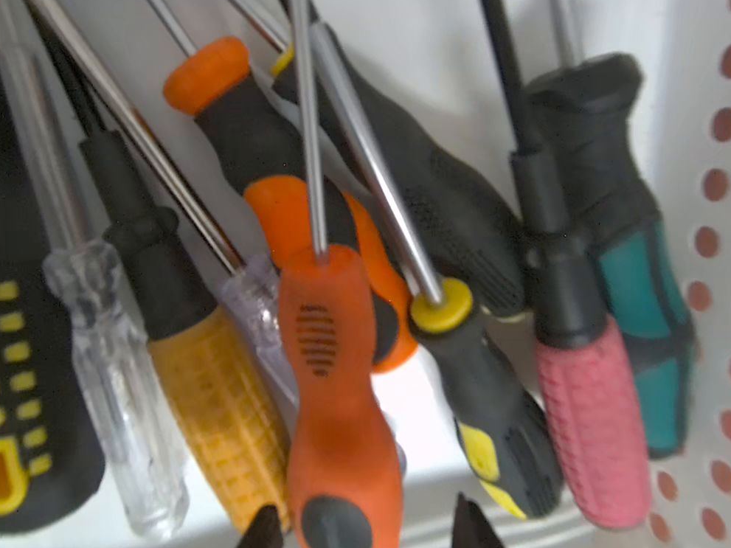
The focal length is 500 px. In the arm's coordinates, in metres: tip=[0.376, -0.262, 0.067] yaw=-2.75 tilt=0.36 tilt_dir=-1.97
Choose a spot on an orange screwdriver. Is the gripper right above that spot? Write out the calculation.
Orange screwdriver: at (346, 475)
Going straight down, the gripper lands at: (353, 476)
Offset right in the picture ≈ -0.001 m
Offset up in the picture ≈ -0.001 m
Picture right, in the arm's axes = (cos(yaw), sin(yaw)) = (cos(-2.75), sin(-2.75)) = (-0.924, -0.382)
Picture up, in the arm's axes = (-sin(yaw), cos(yaw)) = (0.382, -0.924)
Move = offset right × picture right + offset up × picture up = -0.001 × (-0.924, -0.382) + (-0.001) × (0.382, -0.924) = (0.001, 0.001) m
Target = tip + move = (0.376, -0.262) + (0.001, 0.001) = (0.377, -0.261) m
Length of the move = √(0.001² + 0.001²) = 0.001 m
Lined up (within 0.02 m)? 0.001 < 0.02, so yes
